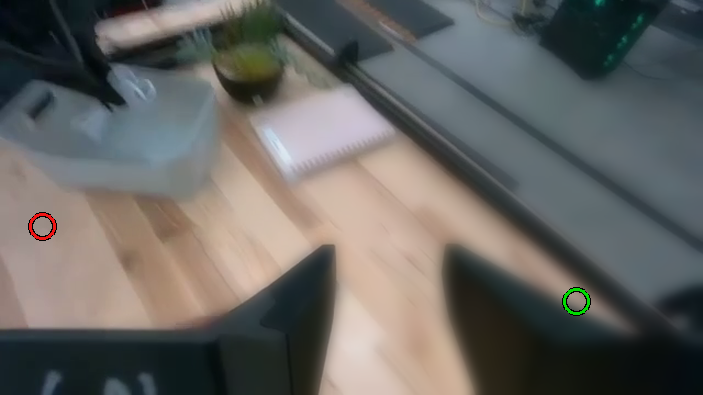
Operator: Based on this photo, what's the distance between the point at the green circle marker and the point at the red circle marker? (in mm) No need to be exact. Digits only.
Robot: 627
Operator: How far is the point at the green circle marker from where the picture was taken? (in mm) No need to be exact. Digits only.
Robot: 417
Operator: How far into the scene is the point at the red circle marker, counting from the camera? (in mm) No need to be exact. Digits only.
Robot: 404
